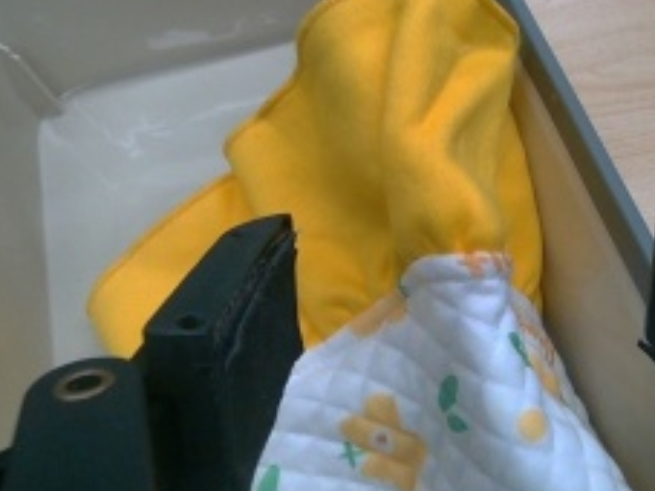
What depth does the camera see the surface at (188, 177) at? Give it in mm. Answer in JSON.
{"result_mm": 272}
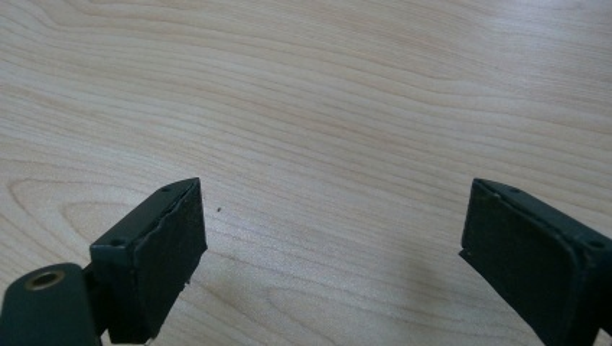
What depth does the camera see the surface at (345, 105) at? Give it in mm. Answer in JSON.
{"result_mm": 152}
